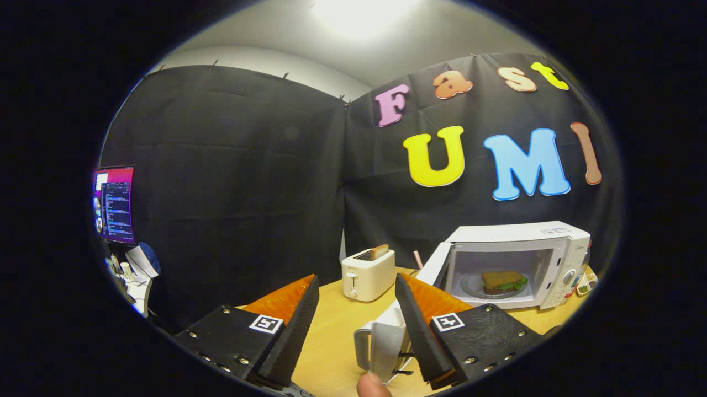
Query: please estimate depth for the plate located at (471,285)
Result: around 39.9 centimeters
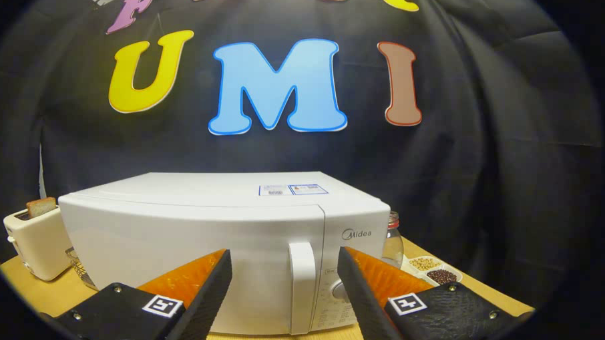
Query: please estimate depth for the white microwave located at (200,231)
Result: around 17.2 centimeters
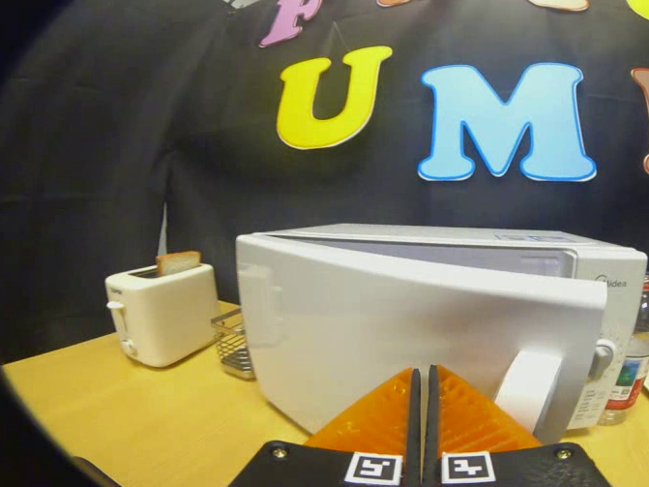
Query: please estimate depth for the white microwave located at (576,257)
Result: around 18.7 centimeters
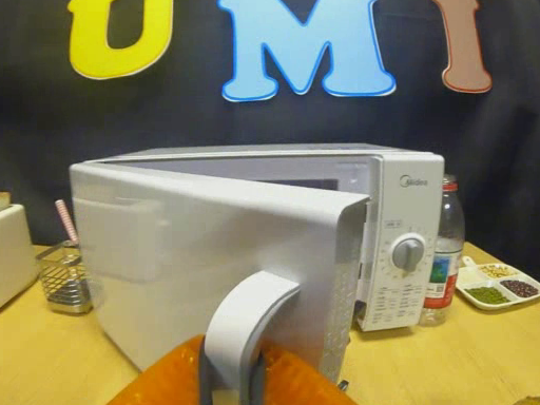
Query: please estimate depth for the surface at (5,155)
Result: around 70.6 centimeters
